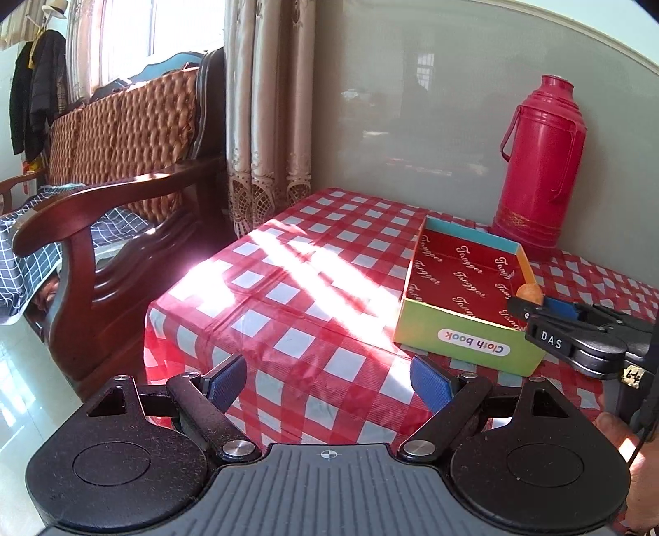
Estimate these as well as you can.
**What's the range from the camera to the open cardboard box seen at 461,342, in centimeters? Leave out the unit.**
27.6

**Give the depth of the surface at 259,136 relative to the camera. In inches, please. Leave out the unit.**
24.4

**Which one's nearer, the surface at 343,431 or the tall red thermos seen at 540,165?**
surface at 343,431

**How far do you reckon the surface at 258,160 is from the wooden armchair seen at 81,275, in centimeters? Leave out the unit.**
46.2

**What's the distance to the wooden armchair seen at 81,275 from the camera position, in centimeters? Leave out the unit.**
46.6

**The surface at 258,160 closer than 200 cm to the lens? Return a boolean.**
True

